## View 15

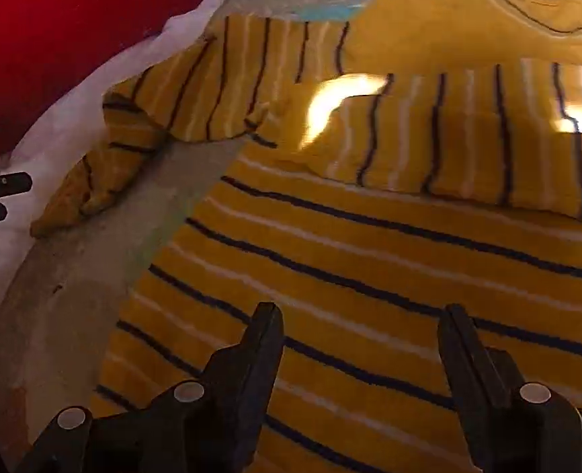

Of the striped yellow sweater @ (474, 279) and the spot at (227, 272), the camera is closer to the striped yellow sweater @ (474, 279).
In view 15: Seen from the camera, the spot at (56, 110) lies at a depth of 57 cm.
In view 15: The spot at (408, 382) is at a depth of 16 cm.
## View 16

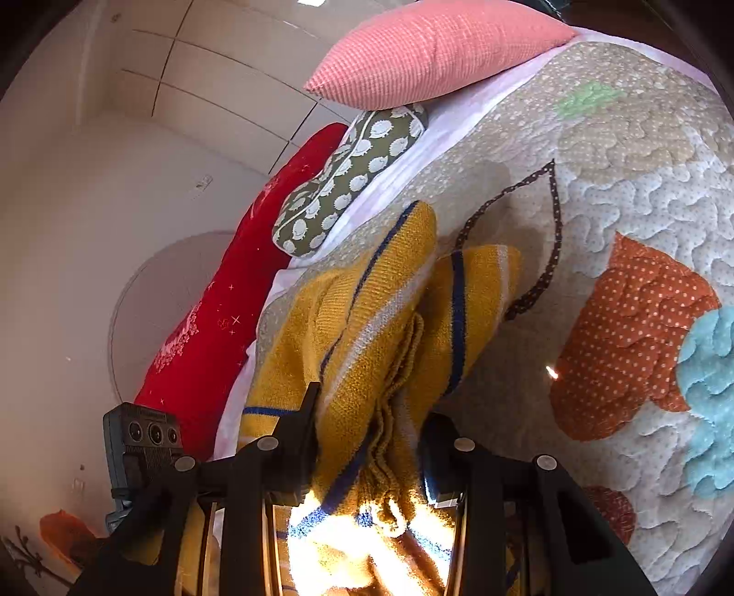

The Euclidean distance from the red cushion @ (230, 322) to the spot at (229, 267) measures 15 cm.
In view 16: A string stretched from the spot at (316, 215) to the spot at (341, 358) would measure 48 cm.
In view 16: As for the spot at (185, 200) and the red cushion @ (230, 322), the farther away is the spot at (185, 200).
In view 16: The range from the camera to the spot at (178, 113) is 149 cm.
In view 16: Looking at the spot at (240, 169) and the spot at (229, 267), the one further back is the spot at (240, 169).
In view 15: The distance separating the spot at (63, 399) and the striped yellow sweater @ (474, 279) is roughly 26 cm.
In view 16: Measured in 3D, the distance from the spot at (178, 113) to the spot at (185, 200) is 88 cm.
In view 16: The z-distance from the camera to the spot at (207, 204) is 172 cm.
